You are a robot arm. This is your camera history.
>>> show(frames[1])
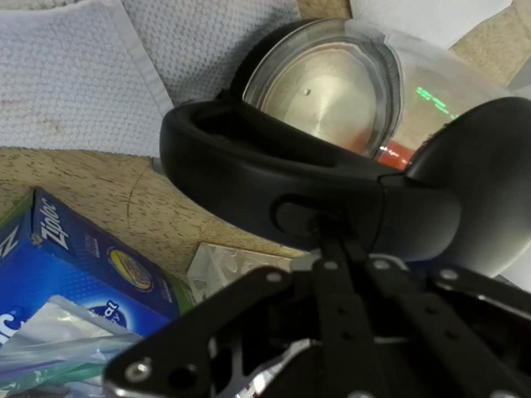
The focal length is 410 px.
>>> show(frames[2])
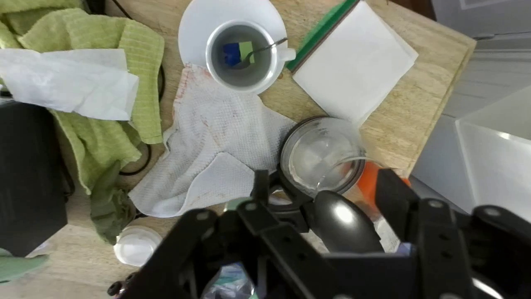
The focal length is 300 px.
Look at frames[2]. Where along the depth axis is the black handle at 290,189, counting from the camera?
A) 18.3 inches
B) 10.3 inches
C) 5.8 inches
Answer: A
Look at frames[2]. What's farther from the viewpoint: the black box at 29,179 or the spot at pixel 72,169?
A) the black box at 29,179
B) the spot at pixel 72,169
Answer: B
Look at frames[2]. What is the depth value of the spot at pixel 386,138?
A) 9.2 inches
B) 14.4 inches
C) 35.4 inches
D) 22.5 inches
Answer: D
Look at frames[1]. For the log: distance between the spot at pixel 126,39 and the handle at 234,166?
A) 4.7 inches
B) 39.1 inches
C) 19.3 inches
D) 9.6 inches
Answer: A
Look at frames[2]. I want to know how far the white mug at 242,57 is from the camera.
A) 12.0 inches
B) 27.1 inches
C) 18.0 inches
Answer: C
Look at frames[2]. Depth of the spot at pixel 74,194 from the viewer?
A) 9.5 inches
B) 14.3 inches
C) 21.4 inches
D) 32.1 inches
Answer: C
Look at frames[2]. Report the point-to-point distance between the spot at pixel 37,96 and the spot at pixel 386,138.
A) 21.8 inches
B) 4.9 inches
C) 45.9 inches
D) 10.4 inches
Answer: A
